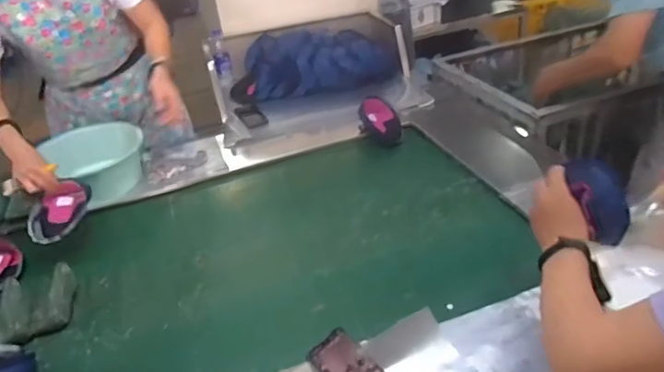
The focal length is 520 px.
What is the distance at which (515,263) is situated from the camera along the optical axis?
1.071m

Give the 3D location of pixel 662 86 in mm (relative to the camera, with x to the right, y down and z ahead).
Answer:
(939, -284, 1469)

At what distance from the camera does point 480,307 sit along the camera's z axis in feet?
3.287

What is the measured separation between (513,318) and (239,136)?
1050 millimetres

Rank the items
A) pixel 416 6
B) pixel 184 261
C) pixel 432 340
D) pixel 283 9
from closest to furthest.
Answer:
1. pixel 432 340
2. pixel 184 261
3. pixel 283 9
4. pixel 416 6

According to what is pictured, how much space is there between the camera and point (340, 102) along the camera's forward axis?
2.017 m

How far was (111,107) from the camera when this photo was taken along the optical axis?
161.7 centimetres

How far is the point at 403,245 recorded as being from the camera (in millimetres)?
1226

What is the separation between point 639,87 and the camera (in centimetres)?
153.5

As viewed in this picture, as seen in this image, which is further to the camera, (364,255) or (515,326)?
(364,255)

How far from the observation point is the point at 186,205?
1.503 meters

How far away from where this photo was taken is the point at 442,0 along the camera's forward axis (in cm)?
254.6

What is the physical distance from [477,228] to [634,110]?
761 millimetres

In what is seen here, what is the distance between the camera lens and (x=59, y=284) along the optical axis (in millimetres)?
1160

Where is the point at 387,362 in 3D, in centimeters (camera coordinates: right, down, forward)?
(9.0, 28.5, 83.4)

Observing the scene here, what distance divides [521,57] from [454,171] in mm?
1283

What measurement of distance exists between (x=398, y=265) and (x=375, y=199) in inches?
12.29

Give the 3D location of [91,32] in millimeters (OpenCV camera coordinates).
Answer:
(-680, -435, 1464)

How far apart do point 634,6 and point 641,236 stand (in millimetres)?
715

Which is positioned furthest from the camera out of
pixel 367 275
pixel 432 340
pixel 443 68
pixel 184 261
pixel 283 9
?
pixel 283 9

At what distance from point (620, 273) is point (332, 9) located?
169.1cm

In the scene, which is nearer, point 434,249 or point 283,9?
point 434,249

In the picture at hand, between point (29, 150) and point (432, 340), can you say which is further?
point (29, 150)
